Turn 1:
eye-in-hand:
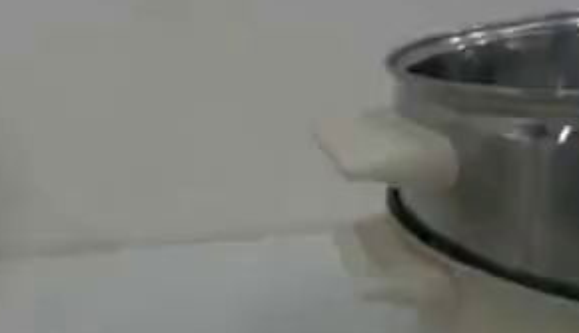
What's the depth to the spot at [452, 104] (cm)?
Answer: 27.1 centimetres
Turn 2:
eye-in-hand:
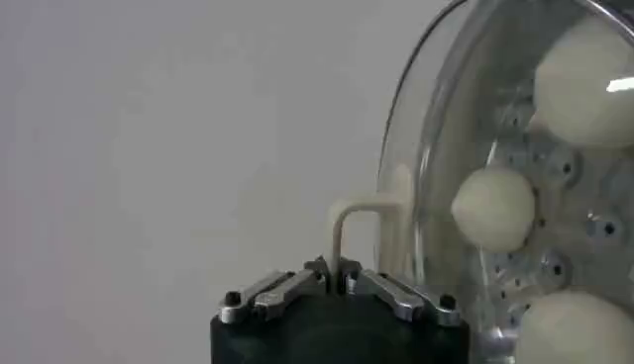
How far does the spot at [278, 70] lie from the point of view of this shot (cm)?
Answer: 51.4 centimetres
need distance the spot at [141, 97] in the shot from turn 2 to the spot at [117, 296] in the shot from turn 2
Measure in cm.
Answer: 35.1 centimetres
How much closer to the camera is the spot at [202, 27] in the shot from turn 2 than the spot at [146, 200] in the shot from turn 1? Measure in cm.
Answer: 21.4 centimetres
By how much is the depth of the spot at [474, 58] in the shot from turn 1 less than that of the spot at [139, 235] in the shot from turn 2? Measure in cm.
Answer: 12.7 centimetres
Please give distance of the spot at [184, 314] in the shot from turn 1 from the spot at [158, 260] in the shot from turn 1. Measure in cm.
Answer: 13.1 centimetres
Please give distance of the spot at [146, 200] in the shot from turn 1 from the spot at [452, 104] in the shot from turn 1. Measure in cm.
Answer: 49.7 centimetres
